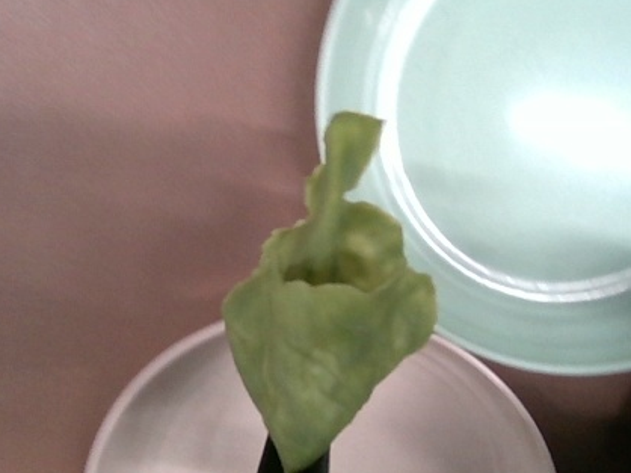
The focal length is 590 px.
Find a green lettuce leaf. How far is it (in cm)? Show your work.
Location: (325, 319)
Endpoints: (261, 256), (417, 348)
Span in the image = sqrt((417 - 261)**2 + (348 - 256)**2) = 181 px
Physical span ~ 4.2 cm
Distance from the camera = focal length * physical span / span in the image = 590 * 4.2 / 181 = 13.7 cm
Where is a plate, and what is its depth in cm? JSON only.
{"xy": [583, 64], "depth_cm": 22.5}
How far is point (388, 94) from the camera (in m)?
0.224
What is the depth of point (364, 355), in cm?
12.9
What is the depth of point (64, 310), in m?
0.252
